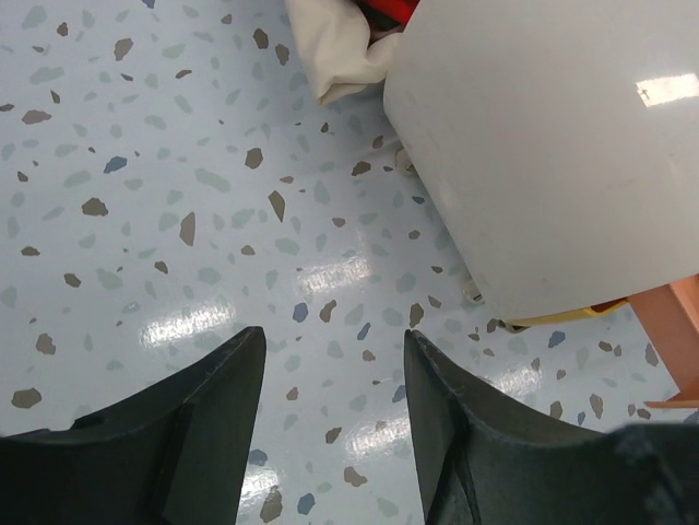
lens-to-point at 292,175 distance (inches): 14.2
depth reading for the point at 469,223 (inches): 9.9
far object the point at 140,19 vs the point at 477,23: point at 140,19
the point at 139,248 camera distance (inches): 13.1
